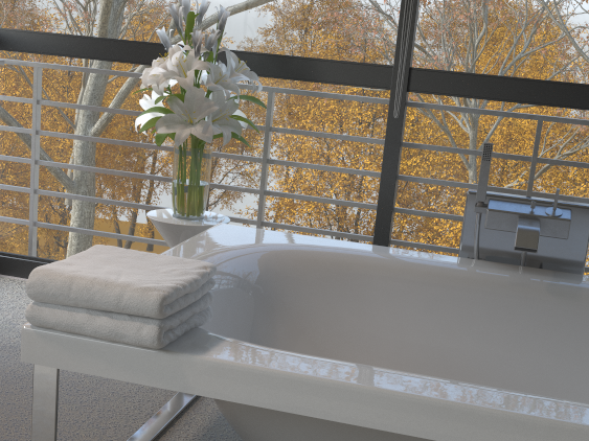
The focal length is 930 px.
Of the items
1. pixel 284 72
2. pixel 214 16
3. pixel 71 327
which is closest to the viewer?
pixel 71 327

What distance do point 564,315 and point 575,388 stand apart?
0.72ft

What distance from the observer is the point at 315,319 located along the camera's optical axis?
2.89 m

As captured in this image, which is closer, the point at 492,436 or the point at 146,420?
the point at 492,436

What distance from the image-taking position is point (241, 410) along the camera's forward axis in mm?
2188

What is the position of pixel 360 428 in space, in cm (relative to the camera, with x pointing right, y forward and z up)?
(15, 205, -46)

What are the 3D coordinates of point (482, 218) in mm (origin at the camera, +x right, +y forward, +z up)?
(614, 3046, 4)

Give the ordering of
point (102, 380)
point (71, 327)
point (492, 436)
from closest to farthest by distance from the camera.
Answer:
point (492, 436) → point (71, 327) → point (102, 380)

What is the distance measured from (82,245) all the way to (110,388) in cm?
1374

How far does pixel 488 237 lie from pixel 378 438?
3.85 ft

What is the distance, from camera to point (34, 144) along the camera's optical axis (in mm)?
8456

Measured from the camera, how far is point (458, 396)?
70.3 inches

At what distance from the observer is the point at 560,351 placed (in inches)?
109

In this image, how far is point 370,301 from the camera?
291 cm

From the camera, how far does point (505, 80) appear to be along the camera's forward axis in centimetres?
348

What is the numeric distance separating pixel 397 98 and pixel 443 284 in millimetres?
966

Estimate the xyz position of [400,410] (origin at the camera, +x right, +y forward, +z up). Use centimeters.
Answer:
(20, 178, -37)

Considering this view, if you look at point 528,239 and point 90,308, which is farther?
point 528,239

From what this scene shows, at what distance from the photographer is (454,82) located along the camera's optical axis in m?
3.53

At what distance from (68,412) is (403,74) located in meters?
1.76

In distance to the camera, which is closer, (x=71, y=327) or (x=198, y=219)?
(x=71, y=327)

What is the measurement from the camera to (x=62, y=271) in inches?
75.7

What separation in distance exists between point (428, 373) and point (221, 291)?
69 centimetres
